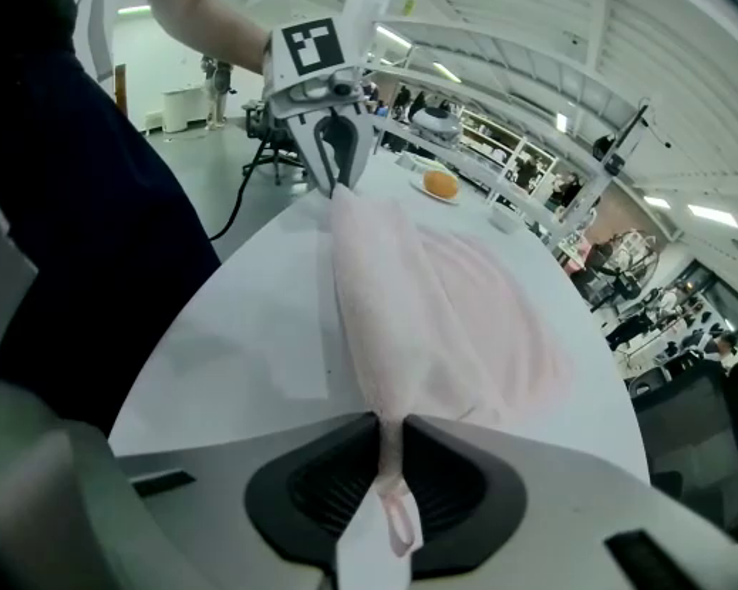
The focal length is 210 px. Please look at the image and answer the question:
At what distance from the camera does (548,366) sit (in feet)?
0.69

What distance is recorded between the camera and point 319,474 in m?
0.06

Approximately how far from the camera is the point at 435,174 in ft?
1.58

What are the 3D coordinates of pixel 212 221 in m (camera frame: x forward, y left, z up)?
(1.381, 1.165, 0.552)

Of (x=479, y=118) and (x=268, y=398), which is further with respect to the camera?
(x=479, y=118)

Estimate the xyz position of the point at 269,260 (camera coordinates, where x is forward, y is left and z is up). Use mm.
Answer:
(219, 106, 37)

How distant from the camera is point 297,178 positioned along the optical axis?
205.4 cm

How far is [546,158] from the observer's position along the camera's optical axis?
3.83 metres

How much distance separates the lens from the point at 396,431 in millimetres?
96

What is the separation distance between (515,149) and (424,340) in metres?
6.70

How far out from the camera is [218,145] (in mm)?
2369

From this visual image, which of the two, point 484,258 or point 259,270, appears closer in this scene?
point 259,270

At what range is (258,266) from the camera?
209 millimetres

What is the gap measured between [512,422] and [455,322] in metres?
0.11

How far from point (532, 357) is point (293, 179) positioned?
240.4 cm

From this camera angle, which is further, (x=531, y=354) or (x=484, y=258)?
(x=484, y=258)

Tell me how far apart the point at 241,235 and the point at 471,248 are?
1.50m
